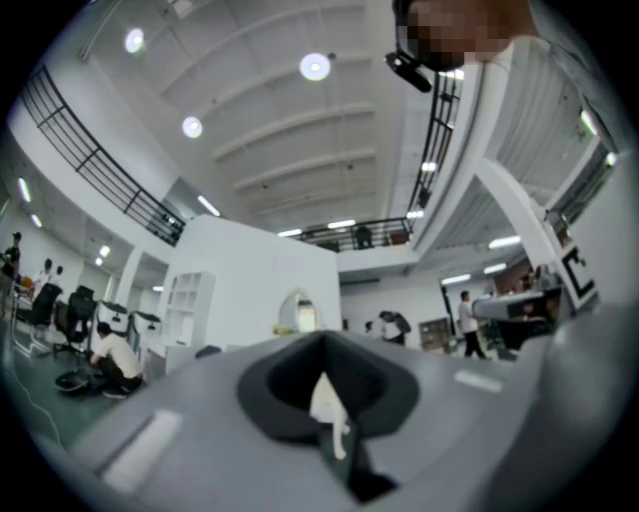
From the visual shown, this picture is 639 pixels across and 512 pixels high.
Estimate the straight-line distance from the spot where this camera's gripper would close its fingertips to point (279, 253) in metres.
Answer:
2.079

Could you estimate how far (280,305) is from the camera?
66.34 inches

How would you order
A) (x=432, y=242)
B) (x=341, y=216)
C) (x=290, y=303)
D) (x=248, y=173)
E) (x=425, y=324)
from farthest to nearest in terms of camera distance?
(x=341, y=216) > (x=248, y=173) > (x=425, y=324) > (x=432, y=242) > (x=290, y=303)

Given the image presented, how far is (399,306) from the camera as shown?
12.762ft

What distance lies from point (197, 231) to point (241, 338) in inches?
110.89

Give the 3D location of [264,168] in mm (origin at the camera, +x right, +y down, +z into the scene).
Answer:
(-2061, -3207, 4788)

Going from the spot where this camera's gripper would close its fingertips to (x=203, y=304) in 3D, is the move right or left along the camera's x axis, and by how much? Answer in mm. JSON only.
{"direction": "left", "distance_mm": 1768}

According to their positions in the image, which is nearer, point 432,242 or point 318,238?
point 432,242

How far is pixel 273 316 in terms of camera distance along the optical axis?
1692 millimetres

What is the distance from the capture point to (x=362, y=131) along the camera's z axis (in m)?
3.842

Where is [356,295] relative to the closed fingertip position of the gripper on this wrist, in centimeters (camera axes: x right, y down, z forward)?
(103.8, 107.2, 413.3)

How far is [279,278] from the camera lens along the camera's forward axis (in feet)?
6.264

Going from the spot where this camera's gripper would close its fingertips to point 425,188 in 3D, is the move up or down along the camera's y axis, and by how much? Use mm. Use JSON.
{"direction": "up", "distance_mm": 1501}

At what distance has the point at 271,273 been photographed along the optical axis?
197.1 centimetres

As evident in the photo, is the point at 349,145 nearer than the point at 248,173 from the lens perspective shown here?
Yes

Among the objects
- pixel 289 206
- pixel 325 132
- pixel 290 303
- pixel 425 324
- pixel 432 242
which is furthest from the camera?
pixel 289 206

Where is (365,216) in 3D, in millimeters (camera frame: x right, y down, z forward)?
(2136, -1932, 6861)

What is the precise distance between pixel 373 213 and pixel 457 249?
166.02 inches

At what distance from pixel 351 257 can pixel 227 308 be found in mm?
2676

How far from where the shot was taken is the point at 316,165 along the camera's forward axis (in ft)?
15.434

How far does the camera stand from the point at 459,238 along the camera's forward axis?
269.4cm

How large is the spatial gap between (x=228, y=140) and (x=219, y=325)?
525.7 cm

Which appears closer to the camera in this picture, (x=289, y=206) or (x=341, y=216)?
(x=289, y=206)

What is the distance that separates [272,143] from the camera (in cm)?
402.7

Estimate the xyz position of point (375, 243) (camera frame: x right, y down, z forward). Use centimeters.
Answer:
(151.6, -37.4, 400.3)

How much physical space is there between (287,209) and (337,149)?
3210mm

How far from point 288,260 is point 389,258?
7.740ft
